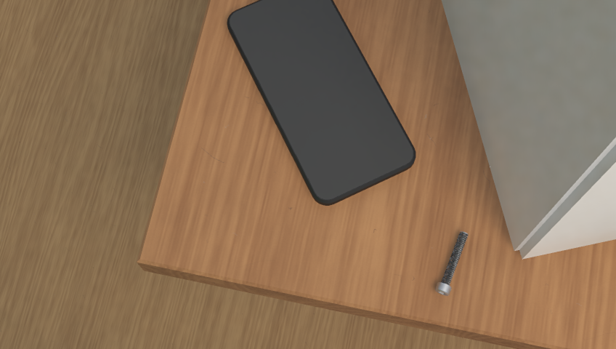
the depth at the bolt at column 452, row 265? Approximately 56.5 centimetres
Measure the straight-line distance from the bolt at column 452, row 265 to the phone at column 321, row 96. Approximately 13.9 centimetres
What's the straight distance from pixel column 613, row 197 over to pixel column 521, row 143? Approximately 7.0 centimetres
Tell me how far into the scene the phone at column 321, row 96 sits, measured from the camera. Approximately 60.0 centimetres
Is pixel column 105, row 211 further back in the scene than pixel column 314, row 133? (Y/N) Y
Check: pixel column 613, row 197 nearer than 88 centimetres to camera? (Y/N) Y
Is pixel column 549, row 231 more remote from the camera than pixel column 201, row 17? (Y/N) N
